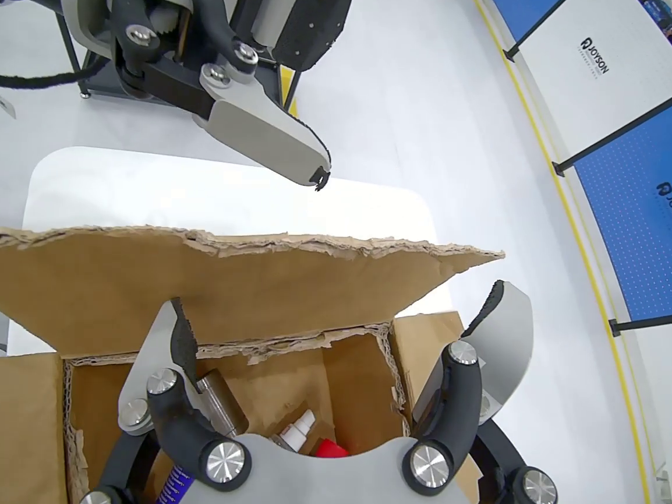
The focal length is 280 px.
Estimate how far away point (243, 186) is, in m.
0.40
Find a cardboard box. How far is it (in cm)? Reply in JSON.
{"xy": [354, 381], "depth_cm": 29.9}
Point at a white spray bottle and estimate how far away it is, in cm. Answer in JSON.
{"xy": [300, 425], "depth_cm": 31.8}
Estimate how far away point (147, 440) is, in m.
0.08
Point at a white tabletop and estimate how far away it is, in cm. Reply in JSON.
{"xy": [98, 189], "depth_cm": 32.3}
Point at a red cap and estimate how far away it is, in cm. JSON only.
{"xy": [331, 447], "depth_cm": 31.1}
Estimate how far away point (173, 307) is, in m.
0.11
